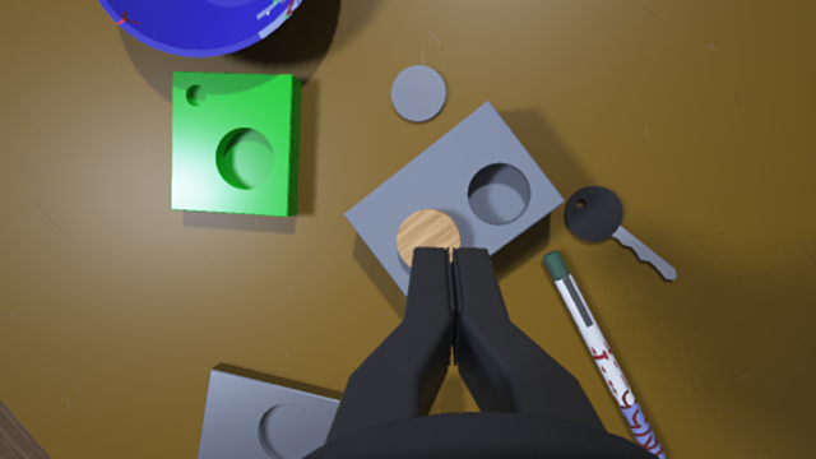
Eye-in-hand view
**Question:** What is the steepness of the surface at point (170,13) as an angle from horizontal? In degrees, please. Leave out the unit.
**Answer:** 45

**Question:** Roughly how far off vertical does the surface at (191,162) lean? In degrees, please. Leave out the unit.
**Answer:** 90

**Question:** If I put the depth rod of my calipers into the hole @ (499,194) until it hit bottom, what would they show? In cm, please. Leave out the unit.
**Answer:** 1

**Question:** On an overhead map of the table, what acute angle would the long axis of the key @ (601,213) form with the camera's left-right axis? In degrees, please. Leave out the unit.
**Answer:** 30

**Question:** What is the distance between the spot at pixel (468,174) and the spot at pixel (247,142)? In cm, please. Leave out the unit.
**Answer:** 11

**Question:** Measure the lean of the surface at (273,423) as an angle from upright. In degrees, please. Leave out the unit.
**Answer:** 90

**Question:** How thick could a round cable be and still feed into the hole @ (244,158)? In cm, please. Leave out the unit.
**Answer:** 3

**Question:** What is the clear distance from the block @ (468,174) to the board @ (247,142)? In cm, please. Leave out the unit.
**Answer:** 3

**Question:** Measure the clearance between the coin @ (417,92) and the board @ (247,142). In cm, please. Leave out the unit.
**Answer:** 4

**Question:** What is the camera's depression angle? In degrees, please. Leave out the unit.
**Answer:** 81

